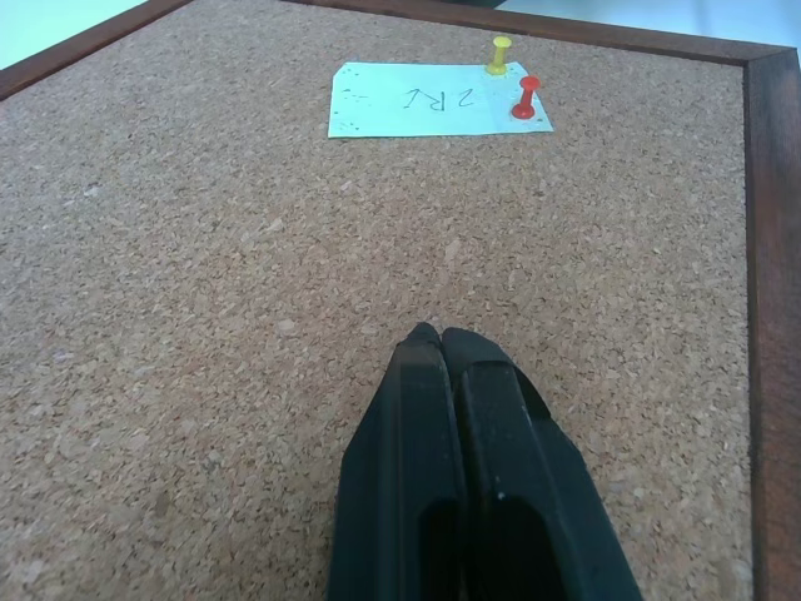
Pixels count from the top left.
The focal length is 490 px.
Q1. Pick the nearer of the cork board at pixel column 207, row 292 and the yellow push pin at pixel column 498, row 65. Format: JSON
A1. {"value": "cork board"}

